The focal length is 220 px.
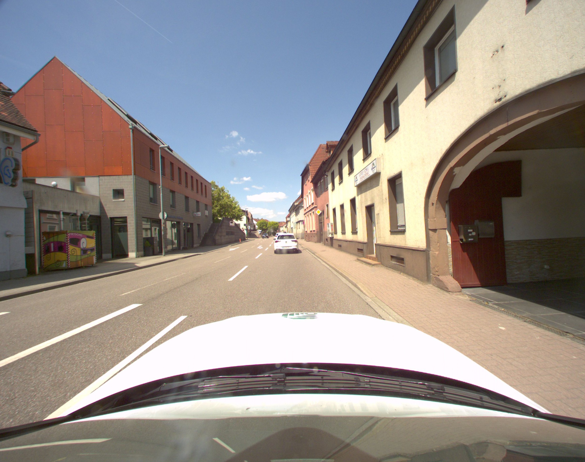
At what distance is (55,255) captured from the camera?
10522 millimetres

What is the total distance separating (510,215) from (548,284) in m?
1.70

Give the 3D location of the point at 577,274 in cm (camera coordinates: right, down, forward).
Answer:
(688, 107, 536)

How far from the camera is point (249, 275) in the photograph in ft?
25.6

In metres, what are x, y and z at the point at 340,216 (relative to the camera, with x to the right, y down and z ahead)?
(2.77, -0.82, 13.70)

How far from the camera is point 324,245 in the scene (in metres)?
19.5

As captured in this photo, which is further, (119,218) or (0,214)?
(119,218)

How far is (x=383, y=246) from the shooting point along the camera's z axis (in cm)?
767

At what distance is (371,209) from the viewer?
30.8 ft

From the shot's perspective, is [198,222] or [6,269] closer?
[6,269]

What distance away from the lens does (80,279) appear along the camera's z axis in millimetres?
8534

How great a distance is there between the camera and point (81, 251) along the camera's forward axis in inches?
444

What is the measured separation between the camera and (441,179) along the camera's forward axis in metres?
4.87

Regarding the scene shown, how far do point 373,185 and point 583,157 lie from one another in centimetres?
510

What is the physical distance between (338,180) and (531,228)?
950cm

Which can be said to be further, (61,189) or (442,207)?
(61,189)

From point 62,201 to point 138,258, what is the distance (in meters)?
5.22

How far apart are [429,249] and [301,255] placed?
971cm

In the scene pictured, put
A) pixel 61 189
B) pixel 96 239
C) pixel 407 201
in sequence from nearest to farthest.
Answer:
pixel 407 201 < pixel 96 239 < pixel 61 189

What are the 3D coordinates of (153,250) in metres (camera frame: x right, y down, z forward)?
(-11.46, 1.65, 17.55)

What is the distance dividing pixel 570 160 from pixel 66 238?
18501 millimetres

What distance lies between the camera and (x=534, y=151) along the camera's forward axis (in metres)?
5.42

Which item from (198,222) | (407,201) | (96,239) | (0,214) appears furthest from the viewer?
(198,222)
